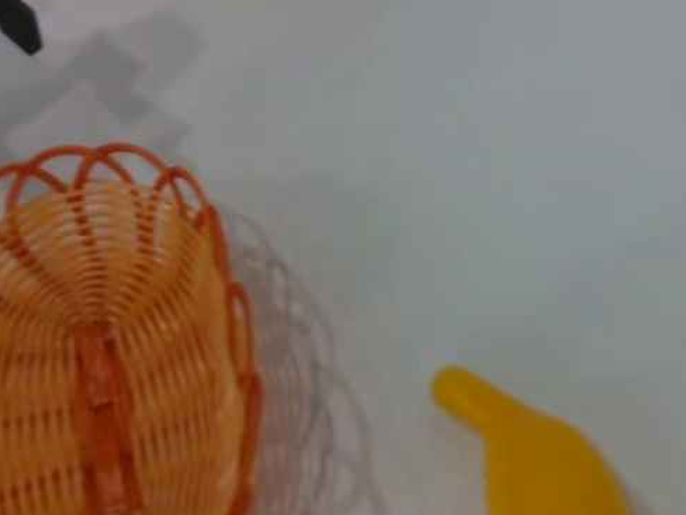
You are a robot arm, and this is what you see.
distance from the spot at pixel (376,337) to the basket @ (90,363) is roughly 4 inches
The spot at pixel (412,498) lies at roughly 10 inches from the camera.
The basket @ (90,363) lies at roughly 12 inches from the camera.
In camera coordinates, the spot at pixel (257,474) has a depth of 10 inches.
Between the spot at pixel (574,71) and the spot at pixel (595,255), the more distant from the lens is the spot at pixel (574,71).
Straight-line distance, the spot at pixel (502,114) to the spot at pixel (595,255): 3 inches.
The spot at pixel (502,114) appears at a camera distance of 13 inches.
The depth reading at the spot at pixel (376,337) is 11 inches.
